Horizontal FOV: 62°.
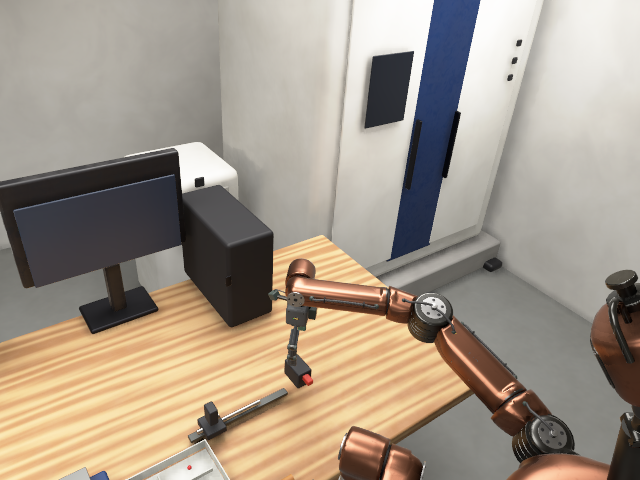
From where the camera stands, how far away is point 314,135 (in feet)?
7.671

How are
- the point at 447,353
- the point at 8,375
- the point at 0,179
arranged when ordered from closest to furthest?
the point at 447,353 < the point at 8,375 < the point at 0,179

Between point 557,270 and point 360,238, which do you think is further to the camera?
point 557,270

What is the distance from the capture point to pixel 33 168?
330.0cm

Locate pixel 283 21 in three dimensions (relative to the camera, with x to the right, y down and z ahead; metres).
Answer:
(-0.157, -0.938, 2.281)

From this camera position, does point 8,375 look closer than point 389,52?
Yes

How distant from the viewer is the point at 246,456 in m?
1.469

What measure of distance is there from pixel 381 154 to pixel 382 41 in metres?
0.542

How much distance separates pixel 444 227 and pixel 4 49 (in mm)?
2687

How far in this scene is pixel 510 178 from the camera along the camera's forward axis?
3.378 metres

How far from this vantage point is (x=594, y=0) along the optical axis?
267.6 centimetres

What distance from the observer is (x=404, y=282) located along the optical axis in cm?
311.5

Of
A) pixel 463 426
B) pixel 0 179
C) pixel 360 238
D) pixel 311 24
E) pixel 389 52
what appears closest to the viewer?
pixel 311 24

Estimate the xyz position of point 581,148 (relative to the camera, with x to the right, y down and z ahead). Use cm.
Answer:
(144.9, -50.7, 294.4)

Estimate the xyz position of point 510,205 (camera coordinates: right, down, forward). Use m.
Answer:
(1.232, -0.223, 3.436)

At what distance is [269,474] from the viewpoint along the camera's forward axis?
4.688 feet

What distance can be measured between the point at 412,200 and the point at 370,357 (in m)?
1.302

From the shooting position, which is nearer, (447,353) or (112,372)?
(447,353)

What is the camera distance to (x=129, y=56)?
3316 millimetres

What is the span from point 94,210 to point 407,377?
1130mm

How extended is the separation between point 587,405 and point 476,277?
1073 millimetres

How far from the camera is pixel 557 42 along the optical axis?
2.889m

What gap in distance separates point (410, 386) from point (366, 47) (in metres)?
1.369
